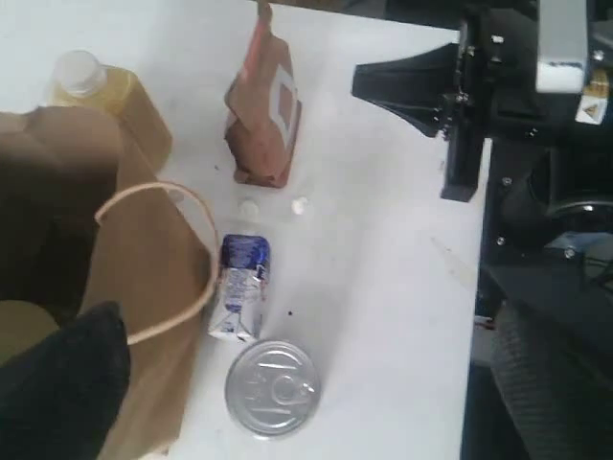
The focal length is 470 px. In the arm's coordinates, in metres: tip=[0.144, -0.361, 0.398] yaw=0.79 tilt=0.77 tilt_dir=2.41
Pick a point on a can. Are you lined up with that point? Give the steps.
Can: at (273, 390)
Going straight down, the gripper lands at: (324, 396)
Offset right in the image ~ -0.038 m
Offset up in the image ~ 0.000 m
Image right, in the arm's axes = (cos(yaw), sin(yaw)) = (cos(0.79), sin(0.79)) = (0.704, 0.710)
Image up, in the arm's axes = (-sin(yaw), cos(yaw)) = (-0.710, 0.704)
Move = offset right * image right + offset up * image up = -0.038 * (0.704, 0.710) + 0.000 * (-0.710, 0.704) = (-0.027, -0.027) m
New position = tip + move = (0.144, -0.361) + (-0.027, -0.027) = (0.117, -0.388) m
Length of the move = sqrt((-0.027)**2 + (-0.027)**2) = 0.038 m
Lined up (within 0.02 m)? 0.038 >= 0.02, so no
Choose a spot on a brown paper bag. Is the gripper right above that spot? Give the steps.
Brown paper bag: at (262, 101)
Going straight down, the gripper lands at: (324, 396)
Offset right in the image ~ -0.055 m
Offset up in the image ~ 0.258 m
Image right, in the arm's axes = (cos(yaw), sin(yaw)) = (cos(0.79), sin(0.79)) = (0.704, 0.710)
Image up, in the arm's axes = (-sin(yaw), cos(yaw)) = (-0.710, 0.704)
Move = offset right * image right + offset up * image up = -0.055 * (0.704, 0.710) + 0.258 * (-0.710, 0.704) = (-0.222, 0.143) m
New position = tip + move = (0.144, -0.361) + (-0.222, 0.143) = (-0.078, -0.218) m
Length of the move = sqrt((-0.222)**2 + 0.143**2) = 0.264 m
Lined up (within 0.02 m)? 0.264 >= 0.02, so no
